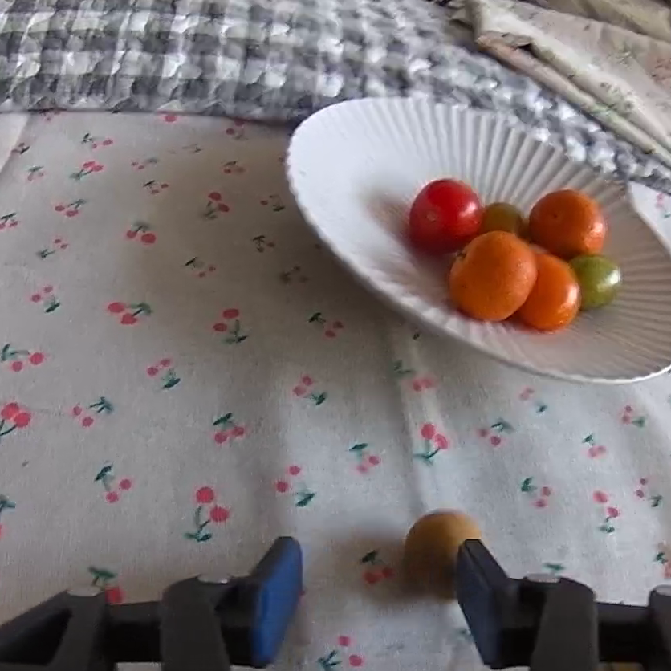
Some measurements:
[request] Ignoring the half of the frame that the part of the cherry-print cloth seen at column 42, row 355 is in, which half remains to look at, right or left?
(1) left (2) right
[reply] (2)
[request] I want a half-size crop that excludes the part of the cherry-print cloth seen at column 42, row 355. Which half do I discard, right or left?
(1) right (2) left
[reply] (2)
